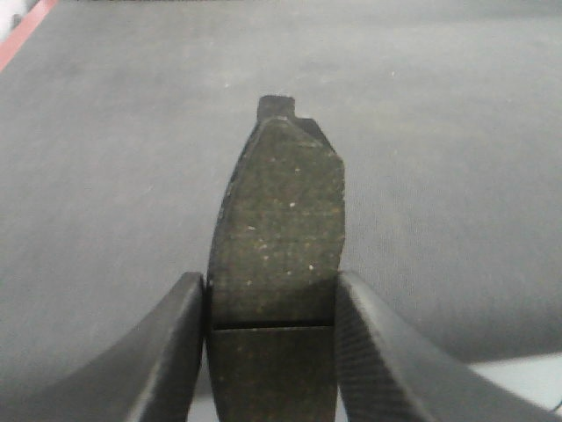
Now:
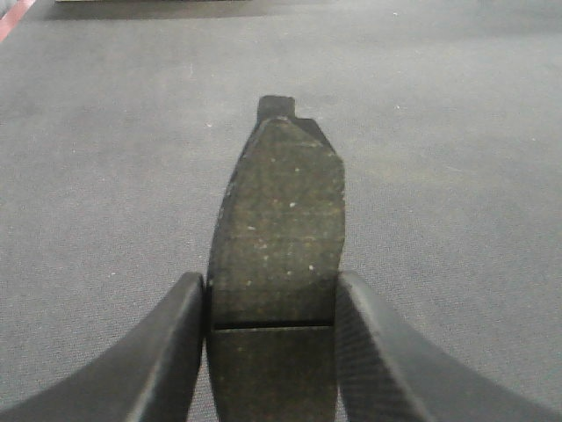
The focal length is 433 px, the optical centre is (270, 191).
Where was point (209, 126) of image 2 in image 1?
[227, 85]
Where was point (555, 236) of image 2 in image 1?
[516, 172]
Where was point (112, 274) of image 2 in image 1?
[148, 189]
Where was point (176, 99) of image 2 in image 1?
[197, 65]
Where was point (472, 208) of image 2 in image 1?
[449, 150]
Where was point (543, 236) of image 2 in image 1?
[507, 171]
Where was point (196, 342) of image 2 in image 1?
on the gripper
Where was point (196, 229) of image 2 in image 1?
[215, 161]
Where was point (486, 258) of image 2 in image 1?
[455, 185]
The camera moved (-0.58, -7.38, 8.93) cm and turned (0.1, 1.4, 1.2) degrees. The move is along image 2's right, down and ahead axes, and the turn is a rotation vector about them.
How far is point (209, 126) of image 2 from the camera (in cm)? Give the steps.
Same point in image 1: (227, 85)
Lens distortion: small
With the camera's turn undone = (227, 85) rotated by (-0.1, -1.4, -1.2) degrees = (214, 87)
Shift in y = 87 − 126 = -39 px
Pixels from centre = 87 − 191 = -104 px
Depth = (focal length × move down − pixels from centre × move ahead) / shift = (433 × (-7.38) − (-104) × 8.93) / (-39) = (-3195.54 − (-928.72)) / (-39) = -2266.82 / (-39) = 58.1 cm
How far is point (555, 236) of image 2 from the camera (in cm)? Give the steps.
Same point in image 1: (516, 172)
Lens distortion: small
With the camera's turn undone = (516, 172) rotated by (-0.1, -1.4, -1.2) degrees = (502, 168)
Shift in y = 168 − 236 = -68 px
Pixels from centre = 168 − 191 = -23 px
Depth = (focal length × move down − pixels from centre × move ahead) / shift = (433 × (-7.38) − (-23) × 8.93) / (-68) = (-3195.54 − (-205.39)) / (-68) = -2990.15 / (-68) = 44.0 cm
